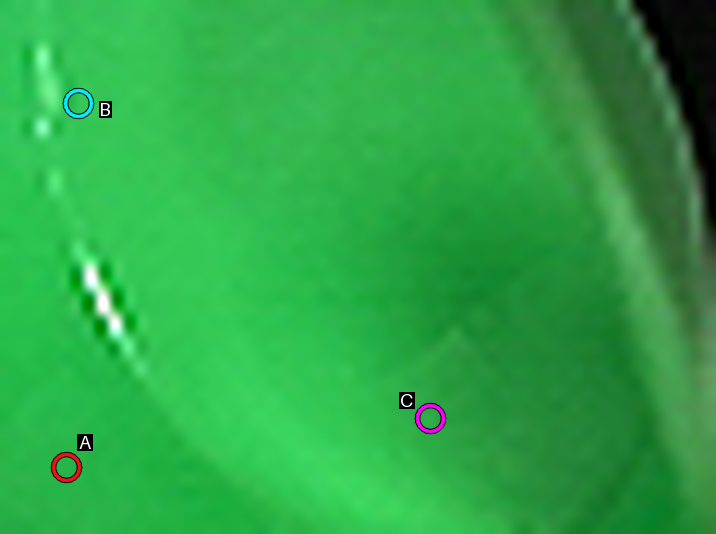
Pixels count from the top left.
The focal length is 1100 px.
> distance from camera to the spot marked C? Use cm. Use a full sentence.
In this image, the depth of the spot marked C is roughly 17.9 cm.
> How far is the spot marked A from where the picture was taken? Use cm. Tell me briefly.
The spot marked A sits 20.2 cm from the camera.
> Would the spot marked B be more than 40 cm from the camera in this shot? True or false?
false
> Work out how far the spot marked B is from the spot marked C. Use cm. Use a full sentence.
In the real scene, the spot marked B and the spot marked C are separated by 8.2 cm, point to point.
